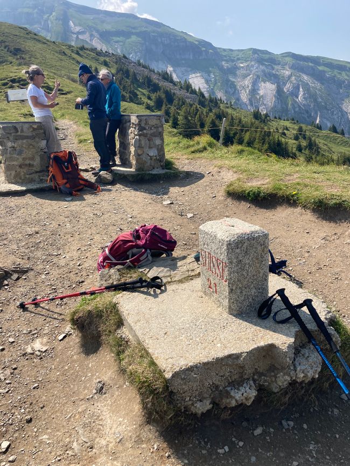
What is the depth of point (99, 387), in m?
3.600
